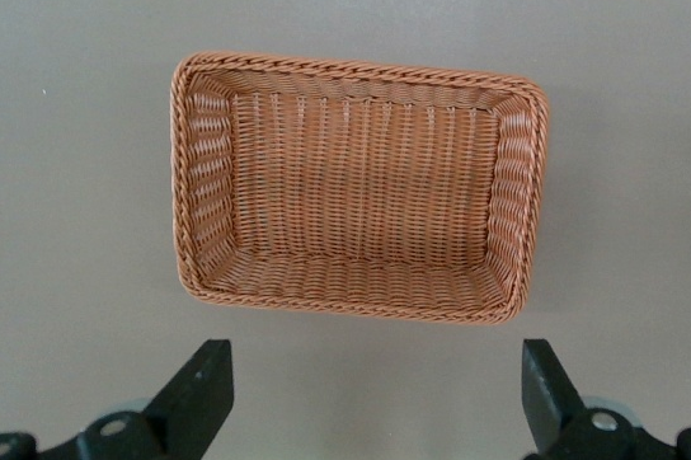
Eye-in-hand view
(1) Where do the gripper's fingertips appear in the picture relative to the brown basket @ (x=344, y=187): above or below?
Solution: In the picture, the gripper's fingertips are below the brown basket @ (x=344, y=187).
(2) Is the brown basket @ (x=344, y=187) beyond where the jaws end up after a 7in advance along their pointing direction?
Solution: Yes
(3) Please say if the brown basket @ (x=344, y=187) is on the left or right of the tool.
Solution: Should be left.
